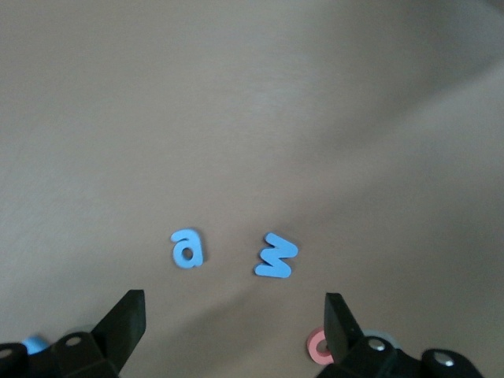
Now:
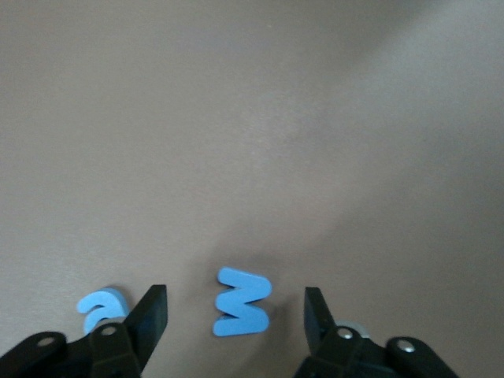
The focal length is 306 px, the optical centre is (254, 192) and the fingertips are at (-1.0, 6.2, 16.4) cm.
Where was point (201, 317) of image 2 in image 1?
[248, 261]
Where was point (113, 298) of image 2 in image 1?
[195, 236]
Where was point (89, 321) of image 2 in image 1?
[177, 247]
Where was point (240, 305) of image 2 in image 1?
[275, 259]
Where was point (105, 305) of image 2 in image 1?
[189, 239]
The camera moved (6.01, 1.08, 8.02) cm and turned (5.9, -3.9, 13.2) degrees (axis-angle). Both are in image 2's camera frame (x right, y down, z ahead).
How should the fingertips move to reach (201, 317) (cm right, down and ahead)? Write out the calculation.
Match in image 1: (248, 261)
Lens distortion: small
With the camera's turn undone = (248, 261) rotated by (-5.9, 3.9, -13.2) degrees = (289, 292)
Disparity in x = 289 − 201 = 88 px
Pixels from centre = 289 − 254 = 35 px
Depth = (focal length × move right − pixels from centre × move ahead) ÷ disparity = (306 × 6.01 − 35 × 8.02) ÷ 88 = (1839.06 − 280.7) ÷ 88 = 1558.36 ÷ 88 = 17.7 cm
Right of the camera = (x − centre x) × depth ÷ focal length = (201 − 254) × 17.7 ÷ 306 = -3.1 cm
Down from the camera = (y − centre y) × depth ÷ focal length = (317 − 192) × 17.7 ÷ 306 = 7.2 cm
From the fingertips = (right, down, depth) − fingertips = (-3.1, 7.2, 17.7) − (-1.0, 6.2, 16.4) = (-2.1, 1.0, 1.3) cm
Between the fingers? maybe
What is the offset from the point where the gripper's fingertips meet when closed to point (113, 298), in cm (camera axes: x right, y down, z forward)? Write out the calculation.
Match in image 1: (195, 236)
Lens distortion: small
With the camera's turn undone = (195, 236) rotated by (-5.9, 3.9, -13.2) degrees = (230, 278)
Disparity in x = 230 − 113 = 117 px
Pixels from centre = 230 − 254 = -24 px
Depth = (focal length × move right − pixels from centre × move ahead) ÷ disparity = (306 × 6.01 − (-24) × 8.02) ÷ 117 = (1839.06 − (-192.48)) ÷ 117 = 2031.54 ÷ 117 = 17.4 cm
Right of the camera = (x − centre x) × depth ÷ focal length = (113 − 254) × 17.4 ÷ 306 = -8.0 cm
Down from the camera = (y − centre y) × depth ÷ focal length = (298 − 192) × 17.4 ÷ 306 = 6.0 cm
From the fingertips = (right, down, depth) − fingertips = (-8.0, 6.0, 17.4) − (-1.0, 6.2, 16.4) = (-7.0, -0.2, 1.0) cm
Between the fingers? no
